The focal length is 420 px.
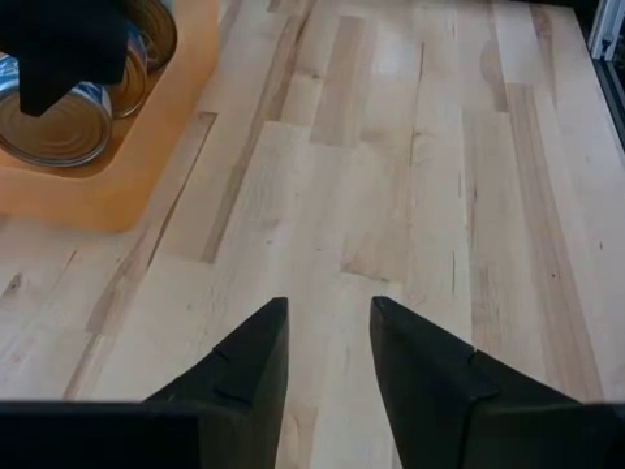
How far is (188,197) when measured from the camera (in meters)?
0.324

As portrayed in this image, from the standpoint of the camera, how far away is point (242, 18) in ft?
1.562

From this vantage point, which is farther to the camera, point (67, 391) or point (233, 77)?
point (233, 77)

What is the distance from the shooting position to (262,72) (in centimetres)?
42.0

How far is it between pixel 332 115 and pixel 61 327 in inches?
10.87

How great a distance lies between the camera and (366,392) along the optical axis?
0.248 meters

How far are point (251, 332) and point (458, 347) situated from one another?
0.127 feet

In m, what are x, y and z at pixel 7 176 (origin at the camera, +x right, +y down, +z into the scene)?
(-0.191, -0.036, 0.253)

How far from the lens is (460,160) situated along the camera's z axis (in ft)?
1.190

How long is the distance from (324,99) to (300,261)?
18.1cm

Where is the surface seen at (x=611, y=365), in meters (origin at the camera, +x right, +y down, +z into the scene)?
(0.185, 0.081, 0.266)

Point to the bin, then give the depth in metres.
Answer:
(69,183), 0.246 metres

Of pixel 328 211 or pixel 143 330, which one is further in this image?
pixel 328 211

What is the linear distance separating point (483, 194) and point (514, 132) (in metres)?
0.089

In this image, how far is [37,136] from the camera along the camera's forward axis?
0.961 feet

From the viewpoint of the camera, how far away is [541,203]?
34.0cm

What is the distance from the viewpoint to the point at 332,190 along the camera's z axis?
33.6 cm

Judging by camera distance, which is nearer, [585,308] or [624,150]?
[585,308]
